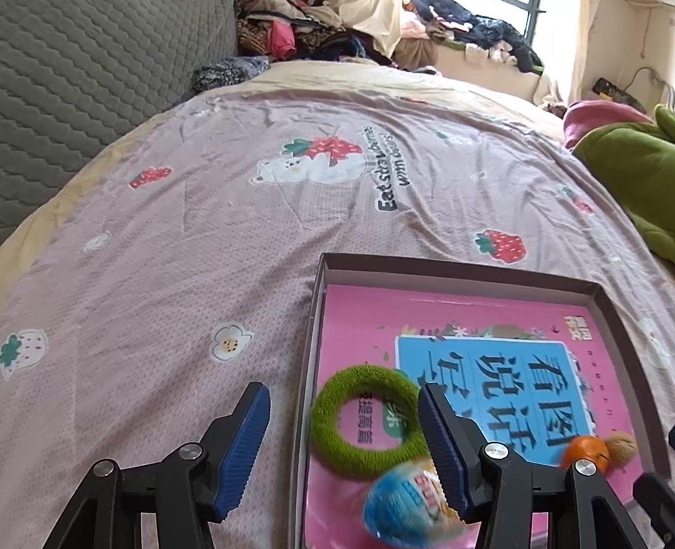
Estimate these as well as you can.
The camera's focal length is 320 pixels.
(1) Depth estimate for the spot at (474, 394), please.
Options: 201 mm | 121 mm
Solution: 201 mm
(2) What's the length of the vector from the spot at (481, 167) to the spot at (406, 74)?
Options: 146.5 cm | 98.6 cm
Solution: 98.6 cm
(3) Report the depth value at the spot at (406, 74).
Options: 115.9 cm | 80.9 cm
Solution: 115.9 cm
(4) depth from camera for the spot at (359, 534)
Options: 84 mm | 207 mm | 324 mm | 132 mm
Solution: 132 mm
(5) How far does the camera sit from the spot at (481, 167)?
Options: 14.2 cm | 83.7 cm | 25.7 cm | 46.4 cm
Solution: 46.4 cm
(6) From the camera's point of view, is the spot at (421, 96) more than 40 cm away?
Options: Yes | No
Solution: Yes
